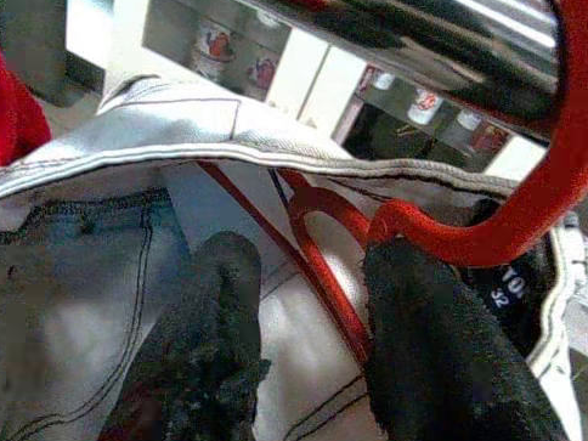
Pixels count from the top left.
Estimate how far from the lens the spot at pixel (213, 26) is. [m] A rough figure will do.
0.86 m
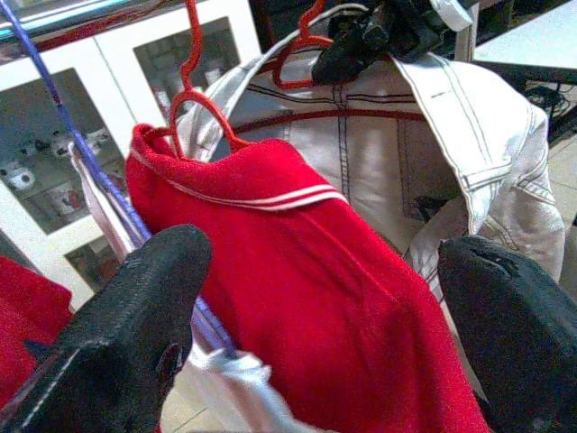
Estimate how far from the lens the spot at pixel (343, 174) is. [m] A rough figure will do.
0.40 m
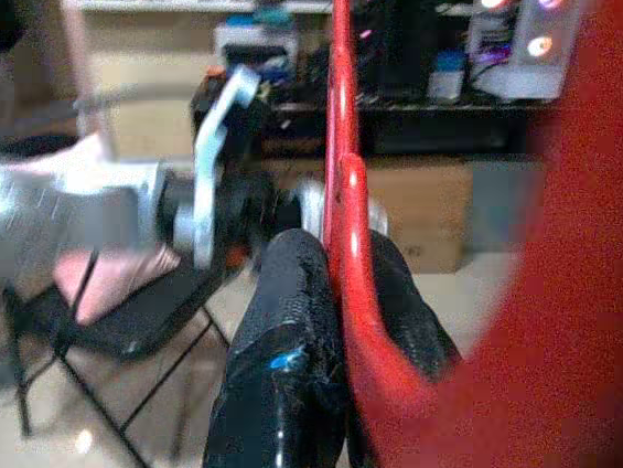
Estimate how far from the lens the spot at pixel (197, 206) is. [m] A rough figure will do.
0.28 m
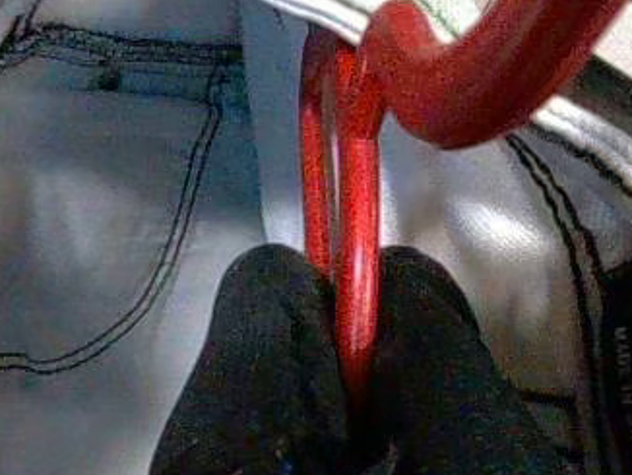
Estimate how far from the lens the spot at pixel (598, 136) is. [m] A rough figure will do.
0.08 m
